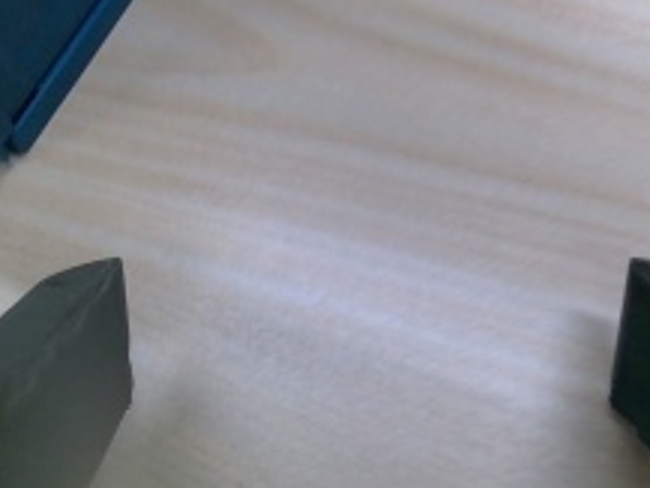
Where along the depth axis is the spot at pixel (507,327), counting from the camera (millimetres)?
approx. 109 mm
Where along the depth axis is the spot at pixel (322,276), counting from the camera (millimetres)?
approx. 115 mm
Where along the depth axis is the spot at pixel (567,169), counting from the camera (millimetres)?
approx. 122 mm
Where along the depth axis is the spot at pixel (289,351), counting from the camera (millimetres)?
approx. 109 mm
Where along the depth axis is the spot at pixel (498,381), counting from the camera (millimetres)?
approx. 105 mm
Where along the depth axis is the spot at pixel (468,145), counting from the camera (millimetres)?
approx. 125 mm
